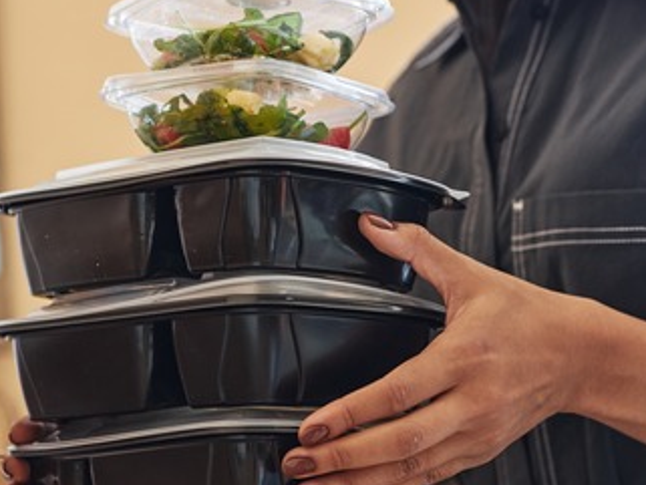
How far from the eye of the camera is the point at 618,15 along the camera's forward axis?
127 centimetres

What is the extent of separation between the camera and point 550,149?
1.24m

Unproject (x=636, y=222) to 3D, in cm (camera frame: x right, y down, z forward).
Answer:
(21, -1, 117)

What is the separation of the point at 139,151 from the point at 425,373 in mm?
1979

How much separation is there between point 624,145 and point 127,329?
40cm

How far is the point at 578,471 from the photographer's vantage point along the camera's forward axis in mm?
1201

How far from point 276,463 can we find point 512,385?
14cm

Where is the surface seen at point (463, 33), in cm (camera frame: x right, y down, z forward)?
(12, -18, 146)

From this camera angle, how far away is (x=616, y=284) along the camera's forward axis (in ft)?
3.87

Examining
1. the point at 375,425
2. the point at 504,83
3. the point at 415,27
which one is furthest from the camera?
the point at 415,27

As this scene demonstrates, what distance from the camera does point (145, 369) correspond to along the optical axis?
0.97 m

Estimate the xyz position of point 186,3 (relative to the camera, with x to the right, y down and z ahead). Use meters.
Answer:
(-0.08, -0.15, 1.05)

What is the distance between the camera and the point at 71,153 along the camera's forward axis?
3041 mm

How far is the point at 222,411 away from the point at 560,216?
0.35 meters

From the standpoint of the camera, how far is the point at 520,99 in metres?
1.31

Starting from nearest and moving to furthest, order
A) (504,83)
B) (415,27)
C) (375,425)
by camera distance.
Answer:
(375,425) < (504,83) < (415,27)

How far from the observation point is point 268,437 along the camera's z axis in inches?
36.3

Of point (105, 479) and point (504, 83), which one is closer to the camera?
point (105, 479)

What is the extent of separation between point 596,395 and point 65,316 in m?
0.32

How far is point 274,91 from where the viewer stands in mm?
1011

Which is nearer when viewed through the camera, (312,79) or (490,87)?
(312,79)

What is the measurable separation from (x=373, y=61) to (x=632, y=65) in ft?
5.69

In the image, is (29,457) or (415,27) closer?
(29,457)
